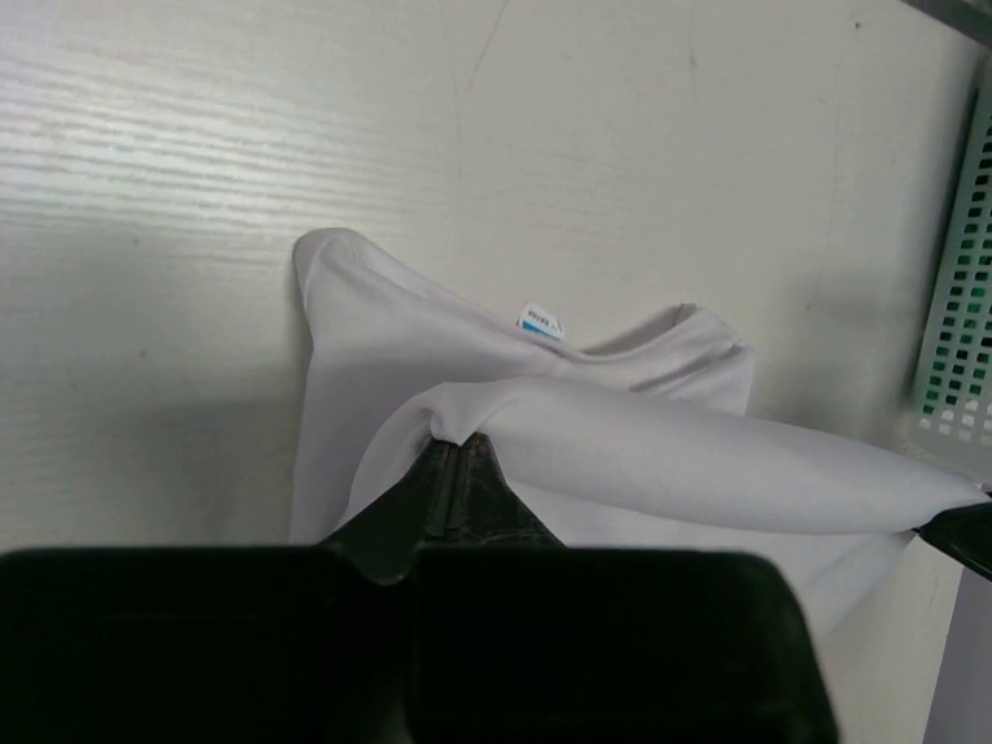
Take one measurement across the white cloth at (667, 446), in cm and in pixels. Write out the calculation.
Physical size ≈ 25.2 cm
Edges: (308, 384), (980, 501)
Size in the image = √((980 - 308)² + (501 - 384)²) = 682 px
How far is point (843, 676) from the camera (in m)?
0.494
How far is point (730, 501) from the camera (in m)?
0.185
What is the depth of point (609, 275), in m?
0.278
